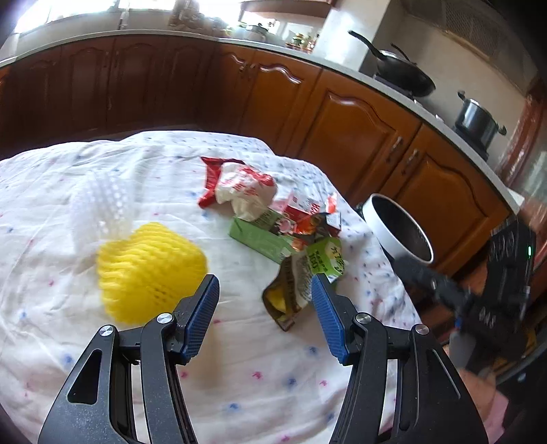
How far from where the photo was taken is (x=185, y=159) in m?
0.33

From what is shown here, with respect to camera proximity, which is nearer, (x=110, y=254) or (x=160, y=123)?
(x=110, y=254)

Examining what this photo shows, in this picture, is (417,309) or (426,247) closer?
(426,247)

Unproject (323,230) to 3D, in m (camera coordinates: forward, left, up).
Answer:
(0.232, -0.068, -0.007)

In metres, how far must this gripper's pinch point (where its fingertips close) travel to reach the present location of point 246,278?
0.09

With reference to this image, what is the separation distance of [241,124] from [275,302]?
115.1 cm

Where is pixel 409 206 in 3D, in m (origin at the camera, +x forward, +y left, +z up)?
(0.620, -0.519, 0.065)

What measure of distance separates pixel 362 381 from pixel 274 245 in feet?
0.63

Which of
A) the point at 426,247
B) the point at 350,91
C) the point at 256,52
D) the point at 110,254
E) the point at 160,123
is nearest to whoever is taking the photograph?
the point at 110,254

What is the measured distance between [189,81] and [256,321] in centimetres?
153.9

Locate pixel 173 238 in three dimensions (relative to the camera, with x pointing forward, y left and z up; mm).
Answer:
(153, 70, -11)

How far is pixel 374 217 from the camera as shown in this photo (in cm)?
34.8

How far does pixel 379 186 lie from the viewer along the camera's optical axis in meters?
0.68

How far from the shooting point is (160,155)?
313mm

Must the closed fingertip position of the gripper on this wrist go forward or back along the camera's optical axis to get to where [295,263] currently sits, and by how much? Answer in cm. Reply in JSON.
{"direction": "forward", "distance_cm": 4.9}

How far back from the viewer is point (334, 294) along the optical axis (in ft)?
0.31

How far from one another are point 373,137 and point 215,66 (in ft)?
3.75

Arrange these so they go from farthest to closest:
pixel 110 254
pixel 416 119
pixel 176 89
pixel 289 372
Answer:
pixel 176 89 > pixel 416 119 > pixel 289 372 > pixel 110 254

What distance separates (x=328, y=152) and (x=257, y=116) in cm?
45.8

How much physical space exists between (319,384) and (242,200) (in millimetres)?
196

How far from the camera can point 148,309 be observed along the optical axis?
125 mm

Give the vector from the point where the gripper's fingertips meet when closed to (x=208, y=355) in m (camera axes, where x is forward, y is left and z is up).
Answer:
(0.017, 0.046, -0.075)

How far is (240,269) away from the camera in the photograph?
221 millimetres

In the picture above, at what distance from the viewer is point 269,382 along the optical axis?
14.4 centimetres

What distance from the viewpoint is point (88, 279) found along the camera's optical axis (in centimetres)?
14.6

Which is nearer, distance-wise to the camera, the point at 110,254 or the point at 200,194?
the point at 110,254

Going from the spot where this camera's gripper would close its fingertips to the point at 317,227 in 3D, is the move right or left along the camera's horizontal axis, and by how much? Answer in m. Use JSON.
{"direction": "right", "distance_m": 0.059}
